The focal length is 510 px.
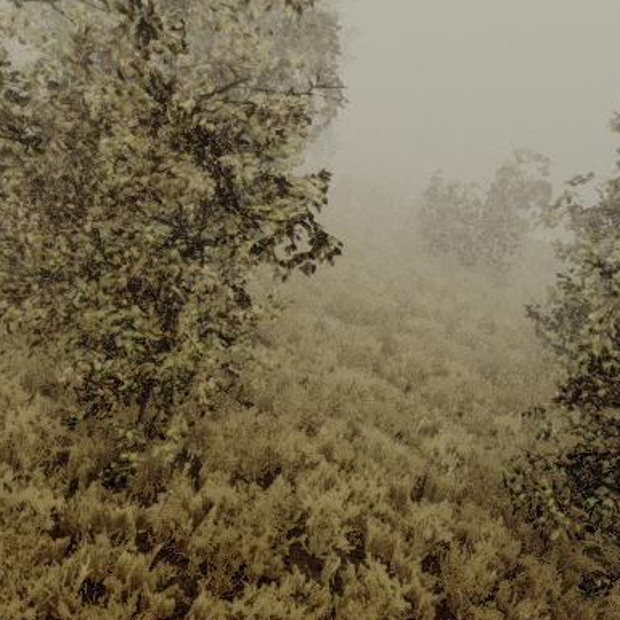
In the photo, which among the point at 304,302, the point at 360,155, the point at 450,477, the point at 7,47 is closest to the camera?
the point at 450,477

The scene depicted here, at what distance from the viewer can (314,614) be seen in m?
4.14

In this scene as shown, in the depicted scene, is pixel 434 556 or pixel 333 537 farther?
pixel 434 556

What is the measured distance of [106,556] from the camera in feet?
13.2

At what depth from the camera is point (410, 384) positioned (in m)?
8.77

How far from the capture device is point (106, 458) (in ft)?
16.7

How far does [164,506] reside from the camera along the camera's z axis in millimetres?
4624

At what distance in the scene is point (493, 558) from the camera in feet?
16.3

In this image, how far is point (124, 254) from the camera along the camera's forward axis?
3.68m

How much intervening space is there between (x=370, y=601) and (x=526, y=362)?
7070 millimetres

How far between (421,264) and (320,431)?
9.98 m

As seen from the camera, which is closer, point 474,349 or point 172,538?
point 172,538

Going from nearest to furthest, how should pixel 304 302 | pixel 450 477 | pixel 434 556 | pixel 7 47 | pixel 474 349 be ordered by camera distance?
pixel 434 556, pixel 450 477, pixel 304 302, pixel 474 349, pixel 7 47

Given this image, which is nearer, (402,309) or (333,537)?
(333,537)

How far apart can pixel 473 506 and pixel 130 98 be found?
4.93m

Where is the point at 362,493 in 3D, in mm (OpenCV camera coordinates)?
(543, 1893, 5451)

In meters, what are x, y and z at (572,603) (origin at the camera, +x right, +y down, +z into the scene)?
(2.38, 2.64, 4.81)

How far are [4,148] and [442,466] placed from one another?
5.86 meters

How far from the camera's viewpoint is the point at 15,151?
3.95 metres

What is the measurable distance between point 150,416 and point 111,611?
242 cm

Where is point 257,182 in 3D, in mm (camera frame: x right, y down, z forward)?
(-382, -942, 3719)

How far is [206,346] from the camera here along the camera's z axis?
444 cm

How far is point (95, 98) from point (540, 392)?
7.78 metres
